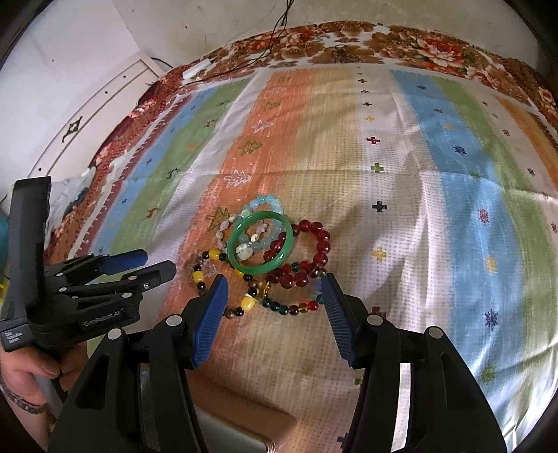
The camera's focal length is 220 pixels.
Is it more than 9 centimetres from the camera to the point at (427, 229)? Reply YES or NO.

YES

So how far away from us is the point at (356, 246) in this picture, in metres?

about 0.197 metres

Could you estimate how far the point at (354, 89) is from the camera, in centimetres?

about 35.0 centimetres

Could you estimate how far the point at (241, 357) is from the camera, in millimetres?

about 170 millimetres

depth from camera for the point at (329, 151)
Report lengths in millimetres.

about 272 millimetres

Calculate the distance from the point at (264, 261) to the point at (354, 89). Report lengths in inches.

about 15.1 inches

